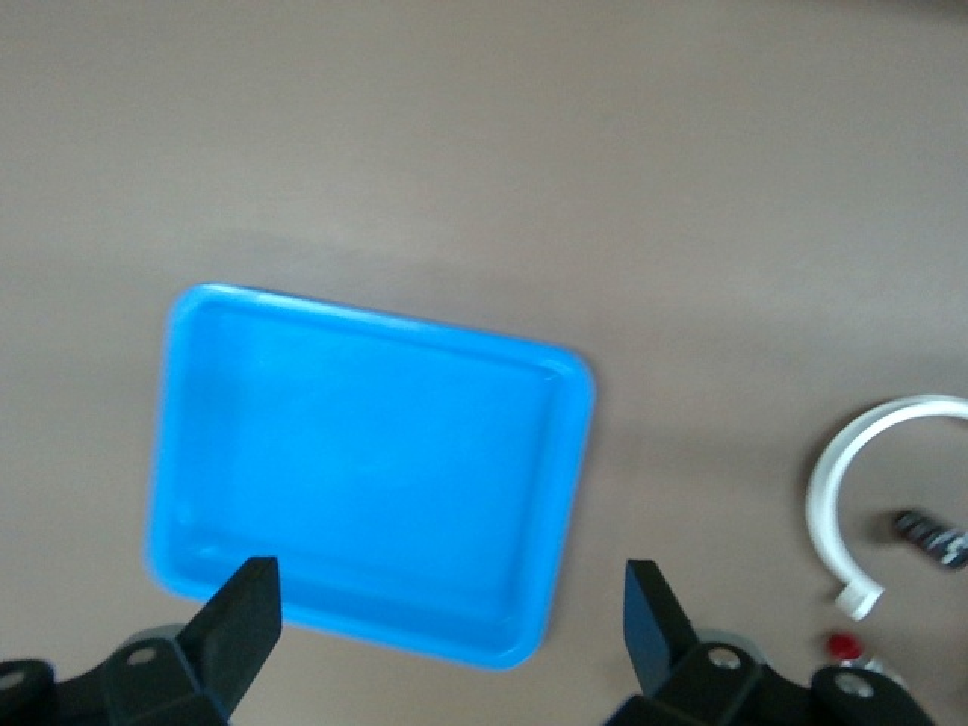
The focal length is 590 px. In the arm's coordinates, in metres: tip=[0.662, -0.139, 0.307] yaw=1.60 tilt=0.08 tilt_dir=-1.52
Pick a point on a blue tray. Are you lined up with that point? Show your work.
Blue tray: at (363, 452)
Going straight down, the gripper lands at: (506, 412)
Gap right in the image ≈ -0.118 m
Gap up in the image ≈ -0.033 m
Image right, in the arm's axes = (cos(yaw), sin(yaw)) = (cos(1.60), sin(1.60)) = (-0.029, 1.000)
Image up, in the arm's axes = (-sin(yaw), cos(yaw)) = (-1.000, -0.029)
Move = gap right × image right + gap up × image up = -0.118 × (-0.029, 1.000) + (-0.033) × (-1.000, -0.029) = (0.036, -0.117) m
New position = tip + move = (0.662, -0.139) + (0.036, -0.117) = (0.698, -0.256) m
Length of the move = √(0.036² + (-0.117)²) = 0.122 m
Lined up (within 0.02 m)? 0.122 ≥ 0.02, so no
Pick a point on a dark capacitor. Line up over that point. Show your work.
Dark capacitor: at (926, 534)
Going straight down, the gripper lands at: (506, 412)
Gap right in the image ≈ 0.305 m
Gap up in the image ≈ -0.086 m
Image right, in the arm's axes = (cos(yaw), sin(yaw)) = (cos(1.60), sin(1.60)) = (-0.029, 1.000)
Image up, in the arm's axes = (-sin(yaw), cos(yaw)) = (-1.000, -0.029)
Move = gap right × image right + gap up × image up = 0.305 × (-0.029, 1.000) + (-0.086) × (-1.000, -0.029) = (0.077, 0.307) m
New position = tip + move = (0.662, -0.139) + (0.077, 0.307) = (0.739, 0.168) m
Length of the move = √(0.077² + 0.307²) = 0.317 m
Already lined up (within 0.02 m)? 0.317 ≥ 0.02, so no
